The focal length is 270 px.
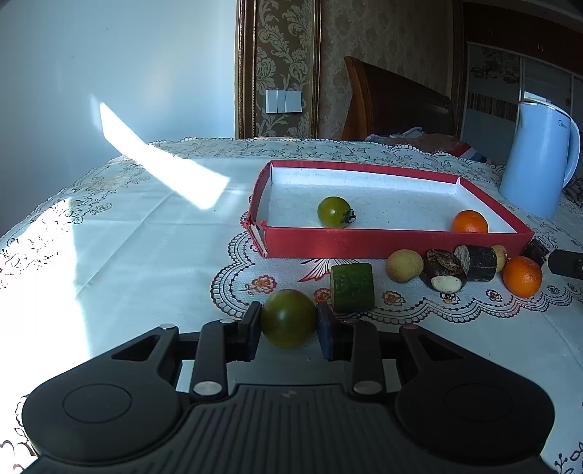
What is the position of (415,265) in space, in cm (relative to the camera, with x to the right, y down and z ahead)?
(9.9, 1.8, 19.6)

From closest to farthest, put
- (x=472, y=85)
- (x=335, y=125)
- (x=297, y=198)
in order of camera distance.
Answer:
(x=297, y=198)
(x=335, y=125)
(x=472, y=85)

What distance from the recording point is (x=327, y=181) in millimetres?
378

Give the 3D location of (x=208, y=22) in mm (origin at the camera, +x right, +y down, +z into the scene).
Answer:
(-261, -718, 642)

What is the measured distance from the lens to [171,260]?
0.218 metres

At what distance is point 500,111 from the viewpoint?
2.359 meters

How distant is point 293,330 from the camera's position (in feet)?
0.430

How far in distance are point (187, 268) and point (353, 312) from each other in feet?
0.437

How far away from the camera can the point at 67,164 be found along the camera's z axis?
60.2 cm

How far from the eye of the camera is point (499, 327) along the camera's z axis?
159mm

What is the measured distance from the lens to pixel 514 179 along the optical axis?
0.391 metres

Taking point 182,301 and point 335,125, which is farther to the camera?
point 335,125

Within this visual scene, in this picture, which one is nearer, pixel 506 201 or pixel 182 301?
pixel 182 301

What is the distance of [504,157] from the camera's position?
2.513 meters

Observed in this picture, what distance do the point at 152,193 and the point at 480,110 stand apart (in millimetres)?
3844

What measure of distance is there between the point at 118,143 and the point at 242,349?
33.57 inches

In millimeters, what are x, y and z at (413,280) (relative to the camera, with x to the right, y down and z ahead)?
(104, 31, 209)

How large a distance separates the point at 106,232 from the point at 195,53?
74.0cm

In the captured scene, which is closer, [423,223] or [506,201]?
[423,223]

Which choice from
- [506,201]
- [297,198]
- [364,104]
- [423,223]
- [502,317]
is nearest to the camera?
[502,317]

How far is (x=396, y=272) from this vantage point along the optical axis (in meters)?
0.200

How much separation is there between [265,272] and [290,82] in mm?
953

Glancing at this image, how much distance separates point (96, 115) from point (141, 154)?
28.1cm
